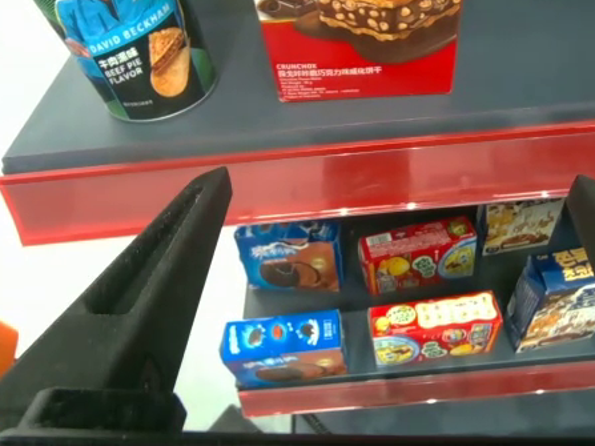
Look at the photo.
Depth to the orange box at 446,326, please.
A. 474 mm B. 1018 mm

A

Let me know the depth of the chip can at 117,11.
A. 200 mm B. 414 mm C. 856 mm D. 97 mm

A

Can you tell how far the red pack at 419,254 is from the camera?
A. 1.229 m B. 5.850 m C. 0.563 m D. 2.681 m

C

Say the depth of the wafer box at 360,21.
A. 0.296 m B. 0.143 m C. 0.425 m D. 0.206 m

D

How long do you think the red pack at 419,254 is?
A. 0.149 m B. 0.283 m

A

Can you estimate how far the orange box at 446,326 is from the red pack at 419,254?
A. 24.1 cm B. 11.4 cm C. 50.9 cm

B

